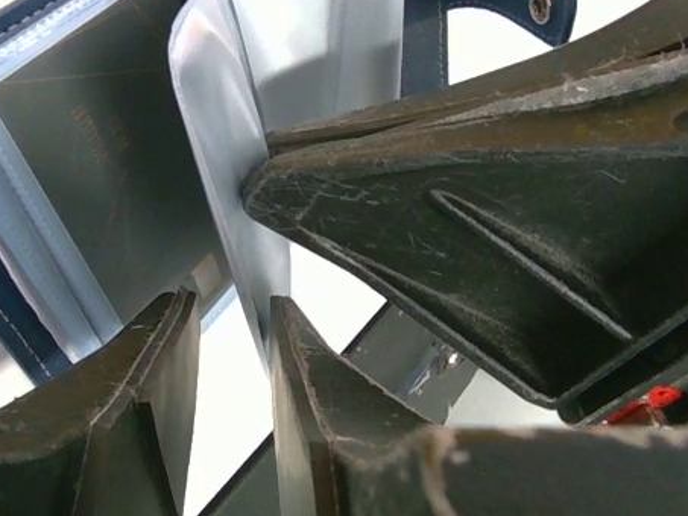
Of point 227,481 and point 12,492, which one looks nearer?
point 12,492

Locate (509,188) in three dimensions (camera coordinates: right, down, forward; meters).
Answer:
(0.030, -0.013, 0.125)

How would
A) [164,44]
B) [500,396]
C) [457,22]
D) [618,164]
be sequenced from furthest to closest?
[500,396] → [457,22] → [164,44] → [618,164]

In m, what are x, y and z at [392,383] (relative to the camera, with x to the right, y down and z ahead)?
(0.022, 0.060, 0.325)

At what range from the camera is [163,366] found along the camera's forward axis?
0.096 metres

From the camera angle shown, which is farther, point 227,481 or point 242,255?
point 227,481

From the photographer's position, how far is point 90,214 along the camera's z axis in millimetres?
145

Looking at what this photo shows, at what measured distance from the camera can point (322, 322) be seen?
25.8 cm

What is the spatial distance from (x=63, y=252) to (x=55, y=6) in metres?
0.053

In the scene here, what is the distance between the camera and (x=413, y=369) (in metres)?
0.340

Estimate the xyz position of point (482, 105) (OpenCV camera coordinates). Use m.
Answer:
(0.026, -0.029, 0.130)

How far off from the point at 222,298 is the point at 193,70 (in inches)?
3.74

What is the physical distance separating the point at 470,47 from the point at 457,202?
0.172m

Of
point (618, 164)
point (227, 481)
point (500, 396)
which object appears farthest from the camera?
point (500, 396)

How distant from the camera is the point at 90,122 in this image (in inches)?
5.39

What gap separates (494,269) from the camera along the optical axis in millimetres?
137

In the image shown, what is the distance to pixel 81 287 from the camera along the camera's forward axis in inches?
5.90

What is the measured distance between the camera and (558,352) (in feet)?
0.490

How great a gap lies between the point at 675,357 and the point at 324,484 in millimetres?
112

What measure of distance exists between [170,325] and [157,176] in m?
0.056

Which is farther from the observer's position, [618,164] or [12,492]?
[618,164]

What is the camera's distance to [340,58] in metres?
0.192
